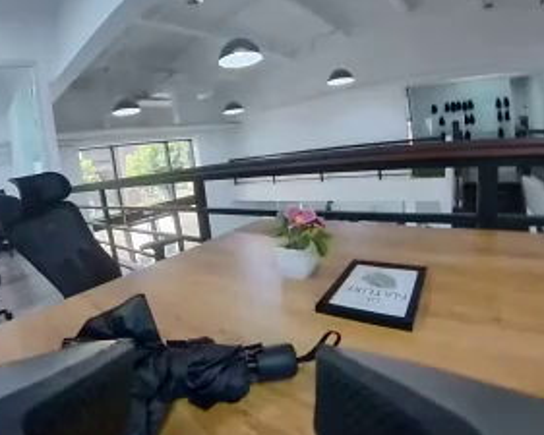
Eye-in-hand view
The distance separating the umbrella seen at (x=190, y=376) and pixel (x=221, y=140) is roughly 6332mm.
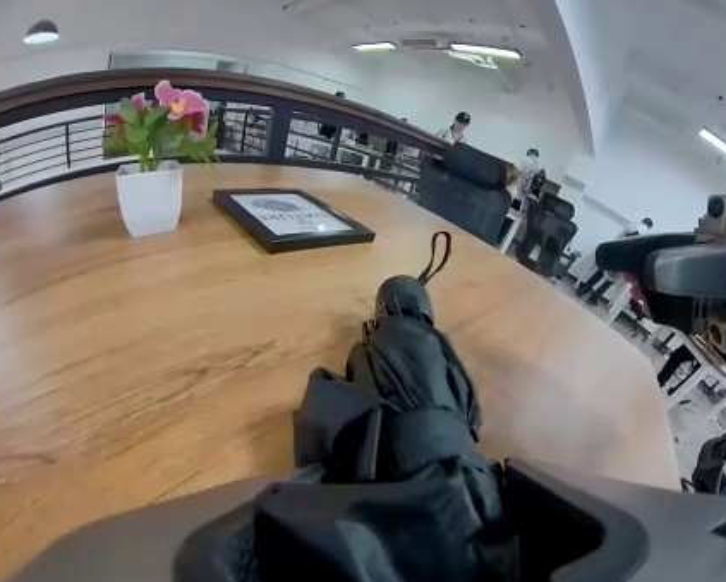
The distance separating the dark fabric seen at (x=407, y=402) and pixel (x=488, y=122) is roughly 5227mm.
